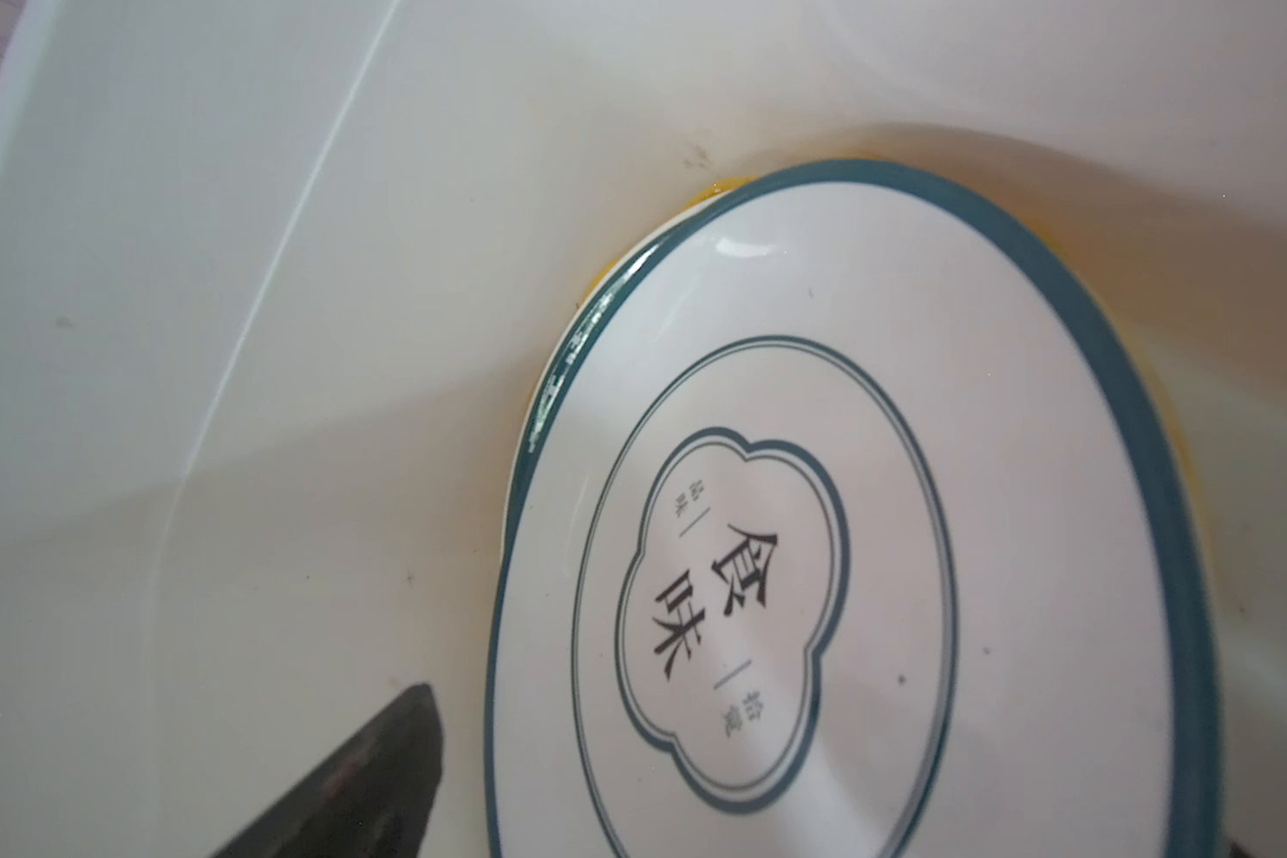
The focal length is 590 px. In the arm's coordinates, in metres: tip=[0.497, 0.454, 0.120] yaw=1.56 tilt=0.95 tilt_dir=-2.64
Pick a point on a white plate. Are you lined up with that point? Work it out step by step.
White plate: at (787, 597)
Spot straight below the gripper: (790, 695)
Gap right in the image: about 0.001 m
Gap up in the image: about 0.017 m
Image right, in the arm's axes = (cos(yaw), sin(yaw)) = (cos(1.56), sin(1.56)) = (0.011, 1.000)
Image up, in the arm's axes = (-sin(yaw), cos(yaw)) = (-1.000, 0.011)
Move = gap right * image right + gap up * image up = 0.001 * (0.011, 1.000) + 0.017 * (-1.000, 0.011) = (-0.017, 0.001) m
Target = tip + move = (0.497, 0.454) + (-0.017, 0.001) = (0.480, 0.455) m
Length of the move = sqrt((-0.017)^2 + 0.001^2) = 0.017 m
Lined up (within 0.02 m)? 0.017 < 0.02, so yes
